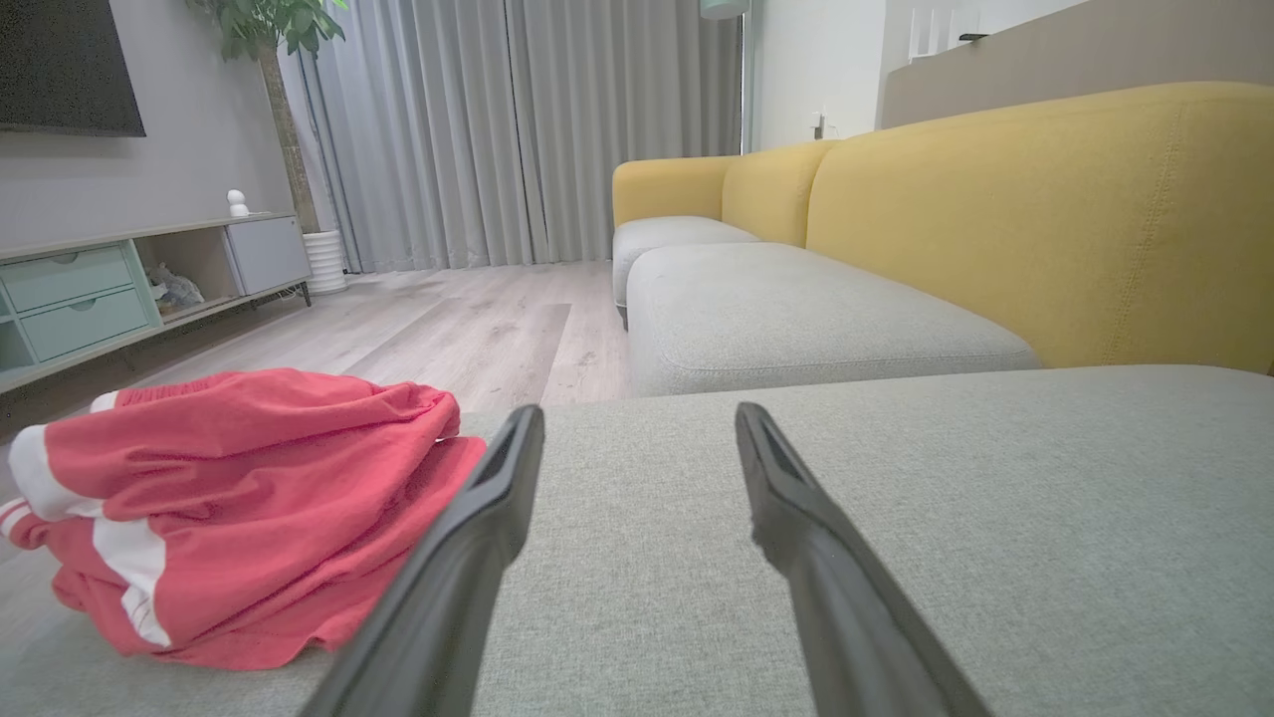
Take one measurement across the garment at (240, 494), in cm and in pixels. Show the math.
Actual size ≈ 14.0 cm
Edge pixels: (221, 667), (255, 371)
Size in pixels = sqrt((255 - 221)^2 + (667 - 371)^2) = 298 px
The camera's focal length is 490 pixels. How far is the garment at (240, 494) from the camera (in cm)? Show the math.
Depth = focal length * actual size / size in pixels = 490 * 14.0 / 298 = 23.0 cm
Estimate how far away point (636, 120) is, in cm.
336.6
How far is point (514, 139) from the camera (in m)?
3.358
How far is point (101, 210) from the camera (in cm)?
181.2
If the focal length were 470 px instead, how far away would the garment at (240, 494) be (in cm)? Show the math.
Depth = focal length * actual size / size in pixels = 470 * 14.0 / 298 = 22.1 cm
